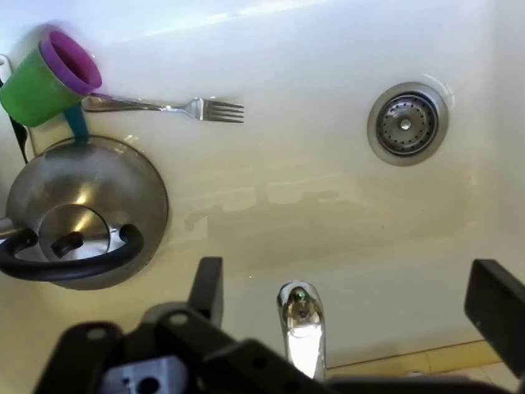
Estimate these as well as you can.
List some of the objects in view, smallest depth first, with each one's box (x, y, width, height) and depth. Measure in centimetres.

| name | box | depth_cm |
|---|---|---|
| chrome faucet | [277, 280, 49, 100] | 29.4 |
| purple cup | [39, 31, 63, 65] | 54.2 |
| silver fork | [82, 94, 162, 29] | 59.5 |
| metal sink drain strainer | [368, 82, 80, 83] | 62.8 |

